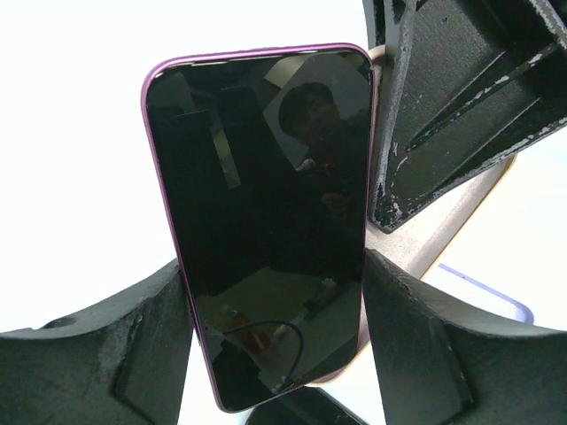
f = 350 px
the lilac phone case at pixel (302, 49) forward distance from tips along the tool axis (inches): 0.7
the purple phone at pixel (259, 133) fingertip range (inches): 2.5
